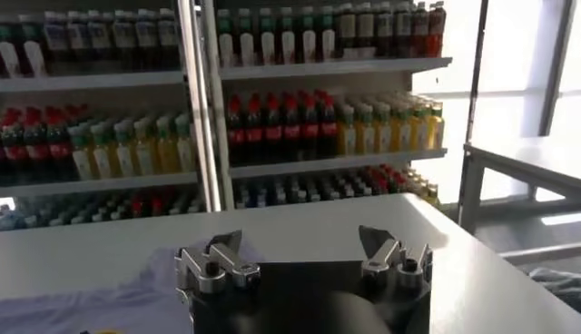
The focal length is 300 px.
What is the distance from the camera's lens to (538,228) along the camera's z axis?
1972mm

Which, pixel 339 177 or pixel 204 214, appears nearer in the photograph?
pixel 204 214

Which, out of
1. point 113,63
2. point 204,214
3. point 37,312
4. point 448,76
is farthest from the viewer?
point 448,76

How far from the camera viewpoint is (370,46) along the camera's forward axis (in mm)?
1133

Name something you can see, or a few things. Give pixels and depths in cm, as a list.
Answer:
- shirt (100, 300): 38.2 cm

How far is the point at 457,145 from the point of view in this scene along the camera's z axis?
1.890 metres

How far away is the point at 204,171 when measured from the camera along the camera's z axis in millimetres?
1008

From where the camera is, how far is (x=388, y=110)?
1.150 metres

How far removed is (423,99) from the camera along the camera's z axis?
1.279m

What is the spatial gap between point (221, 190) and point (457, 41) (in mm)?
1539

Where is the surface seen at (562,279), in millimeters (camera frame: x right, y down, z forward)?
(898, 365, 1000)

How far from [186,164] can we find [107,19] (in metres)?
0.549

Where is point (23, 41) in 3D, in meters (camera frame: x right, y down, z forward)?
(-0.885, -0.423, 0.978)

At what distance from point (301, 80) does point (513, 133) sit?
5.132 ft

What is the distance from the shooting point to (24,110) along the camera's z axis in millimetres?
1294

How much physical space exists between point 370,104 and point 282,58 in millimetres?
391

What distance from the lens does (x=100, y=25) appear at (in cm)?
98.3
